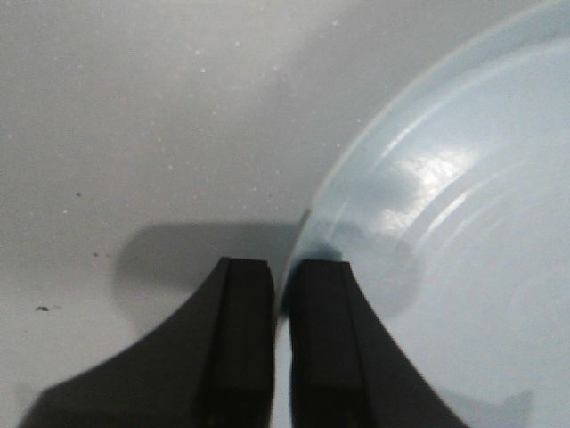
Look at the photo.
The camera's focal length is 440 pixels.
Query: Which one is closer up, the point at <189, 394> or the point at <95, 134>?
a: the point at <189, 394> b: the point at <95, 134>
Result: a: the point at <189, 394>
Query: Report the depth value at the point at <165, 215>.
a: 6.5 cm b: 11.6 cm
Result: b: 11.6 cm
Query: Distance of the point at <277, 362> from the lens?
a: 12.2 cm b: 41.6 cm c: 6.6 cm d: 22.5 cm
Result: a: 12.2 cm
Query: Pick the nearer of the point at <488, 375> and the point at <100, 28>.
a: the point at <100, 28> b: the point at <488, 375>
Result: a: the point at <100, 28>
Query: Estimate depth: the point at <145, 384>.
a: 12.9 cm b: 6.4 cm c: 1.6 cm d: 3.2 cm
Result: b: 6.4 cm
